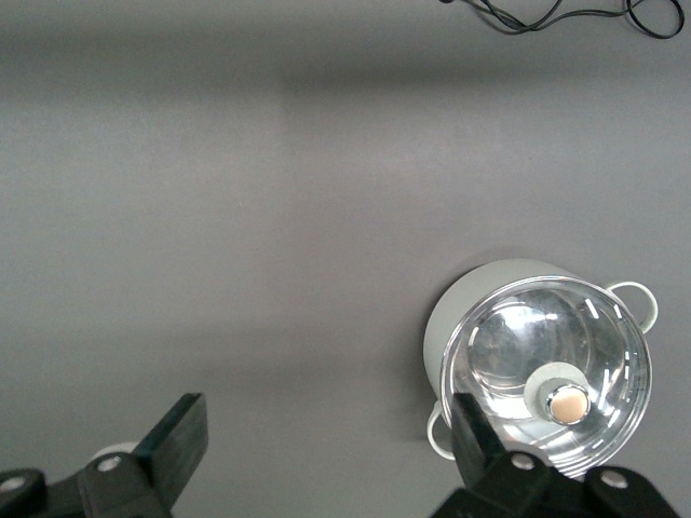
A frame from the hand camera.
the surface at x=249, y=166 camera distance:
574mm
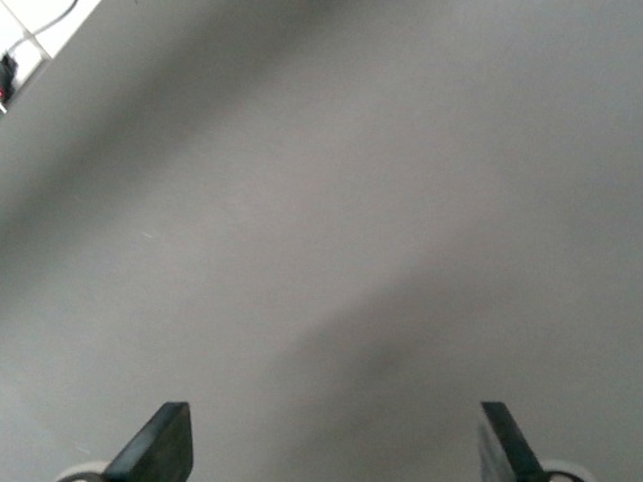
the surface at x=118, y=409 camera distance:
782mm
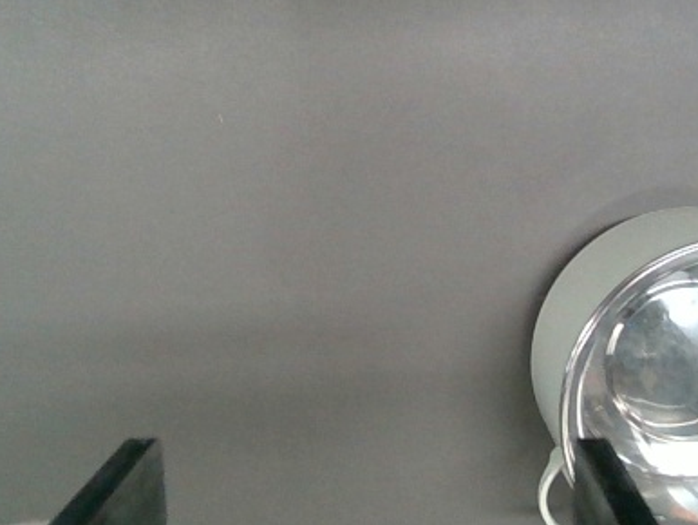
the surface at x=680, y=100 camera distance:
544mm
